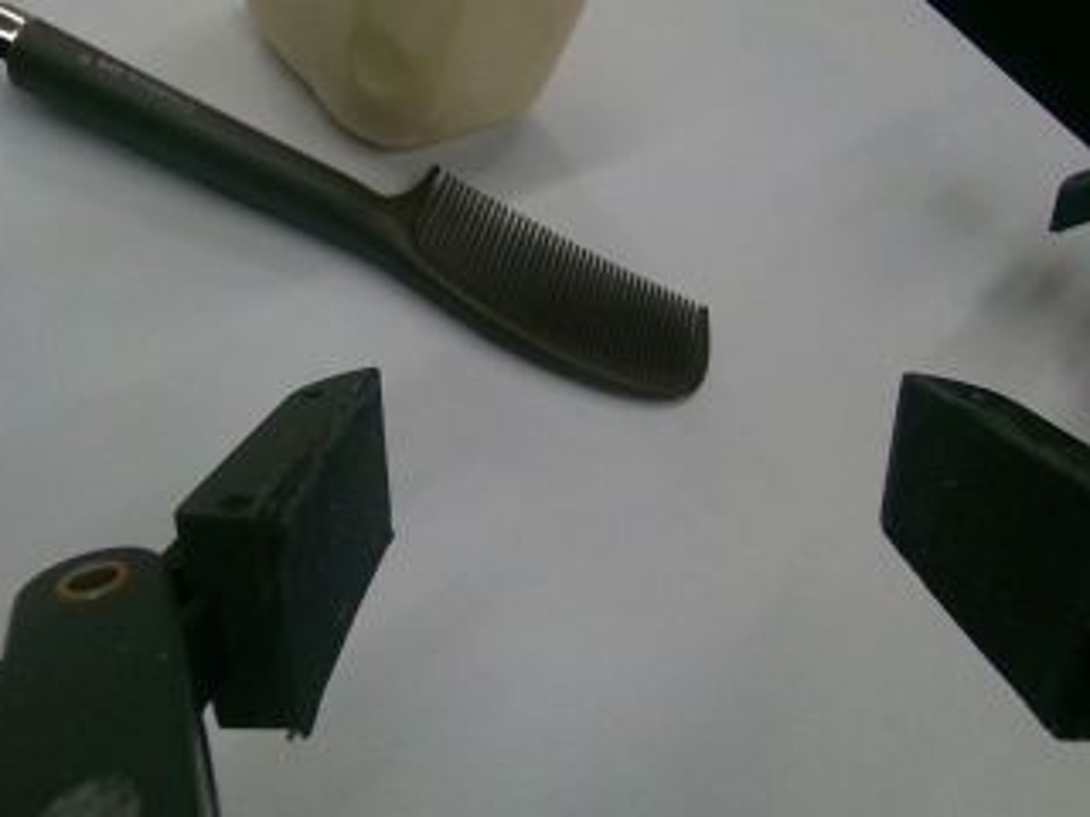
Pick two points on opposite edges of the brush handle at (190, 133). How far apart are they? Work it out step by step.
Real size ≈ 1.8 cm
Endpoints: (174, 167), (204, 106)
Size in pixels = √((204 - 174)² + (167 - 106)²) = 68 px
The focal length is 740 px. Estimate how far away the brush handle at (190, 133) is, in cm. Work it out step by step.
Distance from the camera = focal length × real size / size in pixels = 740 × 1.8 / 68 = 19.6 cm
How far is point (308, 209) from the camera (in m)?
0.206
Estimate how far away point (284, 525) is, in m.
0.068
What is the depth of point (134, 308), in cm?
18.2
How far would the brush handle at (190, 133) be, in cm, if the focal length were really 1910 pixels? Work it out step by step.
Distance from the camera = focal length × real size / size in pixels = 1910 × 1.8 / 68 = 50.6 cm
